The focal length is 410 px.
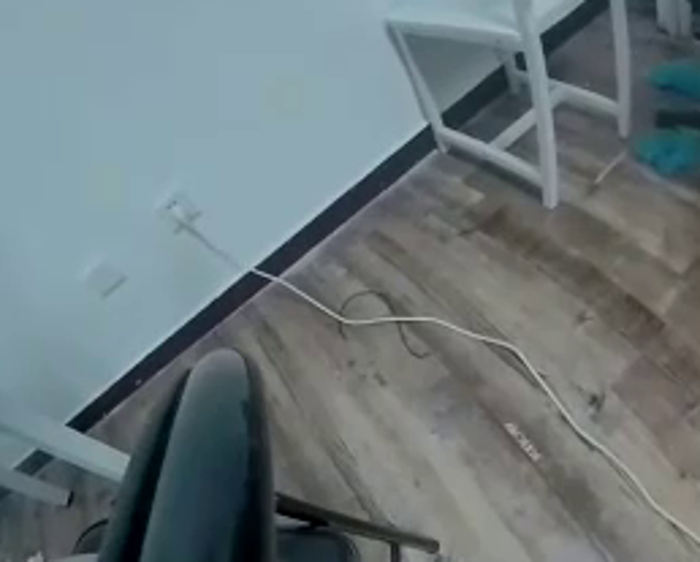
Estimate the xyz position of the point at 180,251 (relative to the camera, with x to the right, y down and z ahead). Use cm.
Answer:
(-41.4, -8.5, 97.2)

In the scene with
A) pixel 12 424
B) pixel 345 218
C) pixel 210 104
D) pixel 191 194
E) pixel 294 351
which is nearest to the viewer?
pixel 12 424

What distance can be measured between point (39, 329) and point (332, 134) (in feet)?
3.029

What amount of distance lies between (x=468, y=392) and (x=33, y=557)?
133.9 cm

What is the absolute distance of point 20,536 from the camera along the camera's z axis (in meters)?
0.887

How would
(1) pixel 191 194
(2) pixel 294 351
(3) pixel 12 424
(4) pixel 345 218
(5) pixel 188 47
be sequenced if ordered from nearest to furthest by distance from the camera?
(3) pixel 12 424 < (5) pixel 188 47 < (1) pixel 191 194 < (2) pixel 294 351 < (4) pixel 345 218

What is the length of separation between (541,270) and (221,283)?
30.98 inches

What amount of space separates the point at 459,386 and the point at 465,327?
14.4cm

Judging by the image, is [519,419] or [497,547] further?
[519,419]

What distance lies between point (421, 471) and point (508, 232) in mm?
615

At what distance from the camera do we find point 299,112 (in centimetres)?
94.1

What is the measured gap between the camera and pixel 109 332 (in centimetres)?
98.8

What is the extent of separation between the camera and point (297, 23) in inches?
32.78

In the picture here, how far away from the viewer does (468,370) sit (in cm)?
88.4

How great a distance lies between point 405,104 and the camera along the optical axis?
1.066 m

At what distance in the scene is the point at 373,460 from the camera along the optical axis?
816 mm

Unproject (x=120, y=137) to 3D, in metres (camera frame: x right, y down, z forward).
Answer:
(-0.454, -0.326, 0.761)

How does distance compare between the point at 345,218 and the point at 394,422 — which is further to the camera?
the point at 345,218

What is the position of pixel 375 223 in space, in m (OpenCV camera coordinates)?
(0.078, -0.165, 1.262)

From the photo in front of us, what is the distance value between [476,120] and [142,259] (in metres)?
1.011

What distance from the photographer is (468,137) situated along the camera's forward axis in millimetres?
1211

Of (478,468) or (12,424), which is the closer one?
(12,424)

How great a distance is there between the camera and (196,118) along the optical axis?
2.718 ft
